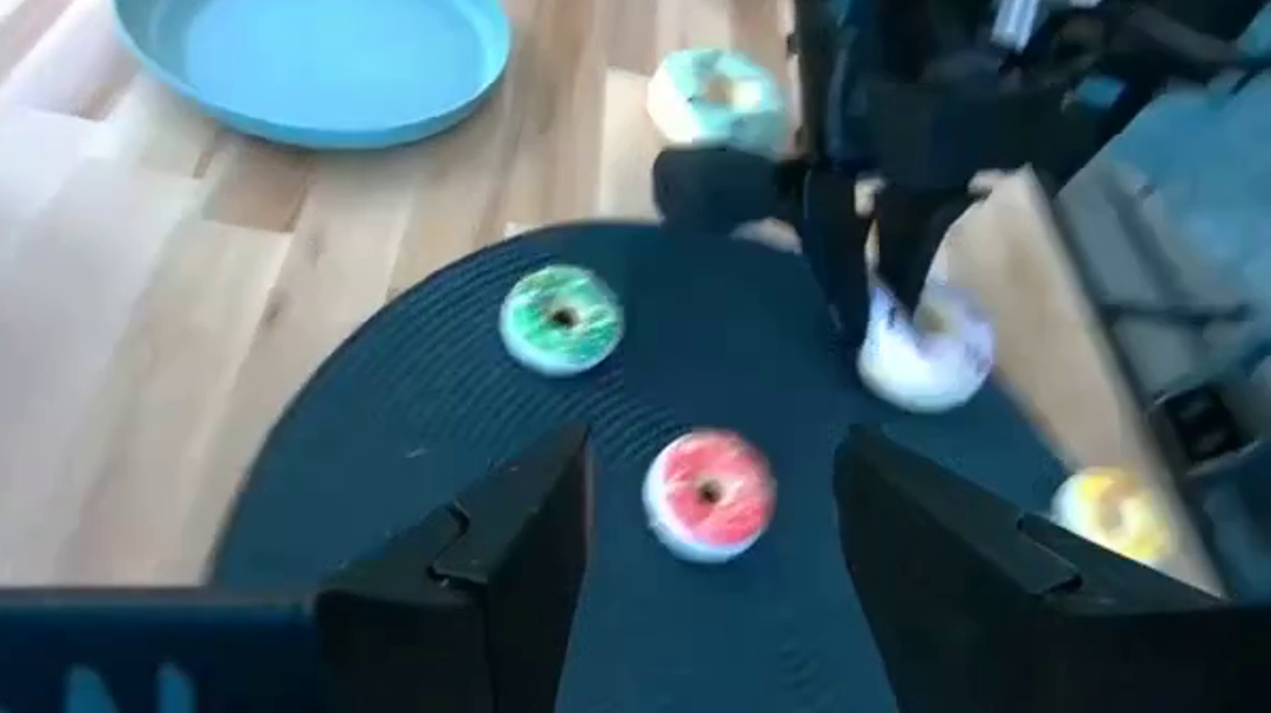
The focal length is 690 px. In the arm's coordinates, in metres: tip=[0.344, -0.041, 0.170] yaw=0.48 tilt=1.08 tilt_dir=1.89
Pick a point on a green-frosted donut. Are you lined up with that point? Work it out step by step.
Green-frosted donut: at (560, 307)
Going straight down, the gripper lands at: (556, 697)
Offset right in the picture ~ -0.018 m
Offset up in the picture ~ 0.149 m
Picture right, in the arm's axes = (cos(yaw), sin(yaw)) = (cos(0.48), sin(0.48)) = (0.887, 0.462)
Picture up, in the arm's axes = (-sin(yaw), cos(yaw)) = (-0.462, 0.887)
Move = offset right * picture right + offset up * picture up = -0.018 * (0.887, 0.462) + 0.149 * (-0.462, 0.887) = (-0.085, 0.124) m
Target = tip + move = (0.344, -0.041) + (-0.085, 0.124) = (0.259, 0.083) m
Distance to move = sqrt((-0.085)**2 + 0.124**2) = 0.150 m
Lined up (within 0.02 m)? 0.150 >= 0.02, so no
